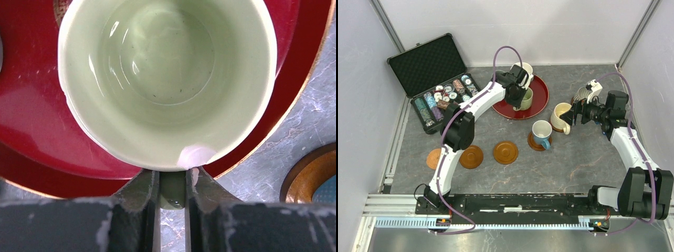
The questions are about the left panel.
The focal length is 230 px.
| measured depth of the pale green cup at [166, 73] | 5.6 inches |
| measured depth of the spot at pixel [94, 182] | 8.1 inches |
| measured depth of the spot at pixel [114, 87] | 4.9 inches |
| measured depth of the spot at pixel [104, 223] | 1.4 inches |
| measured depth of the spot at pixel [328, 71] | 7.1 inches |
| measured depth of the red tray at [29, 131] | 7.6 inches |
